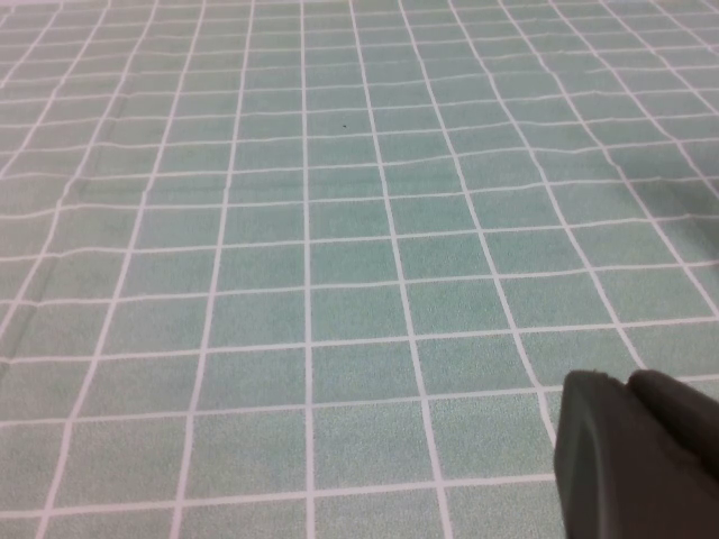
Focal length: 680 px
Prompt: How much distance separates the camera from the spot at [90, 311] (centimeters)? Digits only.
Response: 33.2

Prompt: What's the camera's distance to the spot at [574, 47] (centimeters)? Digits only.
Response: 56.2

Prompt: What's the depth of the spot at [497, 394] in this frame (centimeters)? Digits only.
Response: 28.2

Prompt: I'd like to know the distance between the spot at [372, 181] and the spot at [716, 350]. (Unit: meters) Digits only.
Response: 0.209

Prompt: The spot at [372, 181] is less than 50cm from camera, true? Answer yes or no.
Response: Yes.

